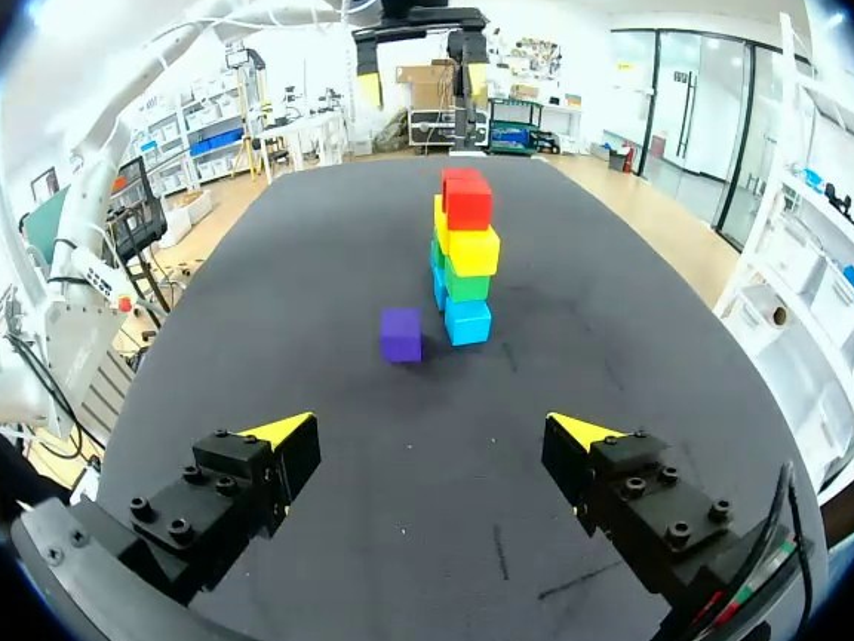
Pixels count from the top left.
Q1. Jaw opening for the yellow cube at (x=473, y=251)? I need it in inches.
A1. Best guess: 1.4 inches.

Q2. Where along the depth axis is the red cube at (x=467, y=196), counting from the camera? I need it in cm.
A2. Depth: 20.5 centimeters.

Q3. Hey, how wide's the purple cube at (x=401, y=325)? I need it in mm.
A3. Close to 30 millimeters.

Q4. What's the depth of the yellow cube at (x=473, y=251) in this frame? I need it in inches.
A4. Roughly 8.5 inches from the viewpoint.

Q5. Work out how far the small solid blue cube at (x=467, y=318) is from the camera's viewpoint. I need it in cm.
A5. It's about 24.1 centimeters away.

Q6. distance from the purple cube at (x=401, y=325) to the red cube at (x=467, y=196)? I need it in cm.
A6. Just about 10.5 centimeters.

